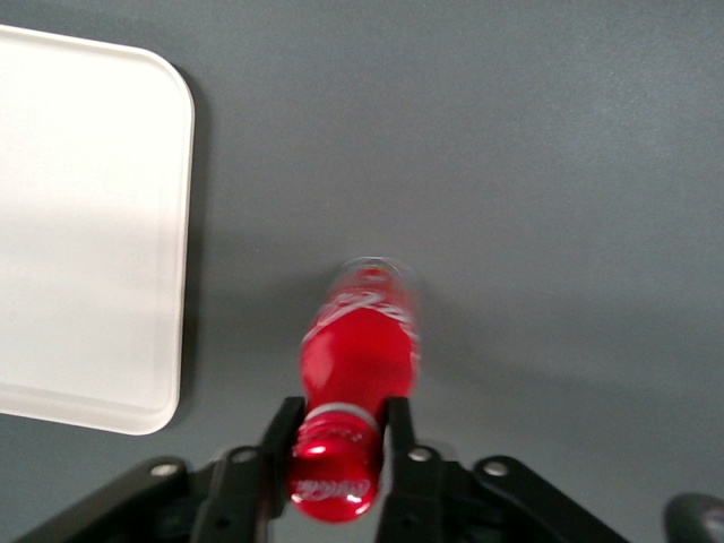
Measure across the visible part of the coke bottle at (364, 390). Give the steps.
Real size ≈ 3.9 cm
Edge pixels: (303, 384), (407, 395)
Size in the image = √((407 - 303)² + (395 - 384)²) = 105 px
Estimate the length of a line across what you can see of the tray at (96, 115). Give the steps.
Real size ≈ 26.9 cm
Edge pixels: (96, 42), (96, 428)
Size in the image = 428 - 42 = 386 px
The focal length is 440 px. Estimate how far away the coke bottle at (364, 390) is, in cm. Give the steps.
Distance from the camera = focal length · real size / size in the image = 440 · 3.9 / 105 = 16.3 cm
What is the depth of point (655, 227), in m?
0.282
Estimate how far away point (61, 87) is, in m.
0.275
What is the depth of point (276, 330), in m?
0.311
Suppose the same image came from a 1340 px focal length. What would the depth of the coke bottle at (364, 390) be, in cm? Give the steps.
Distance from the camera = focal length · real size / size in the image = 1340 · 3.9 / 105 = 49.8 cm
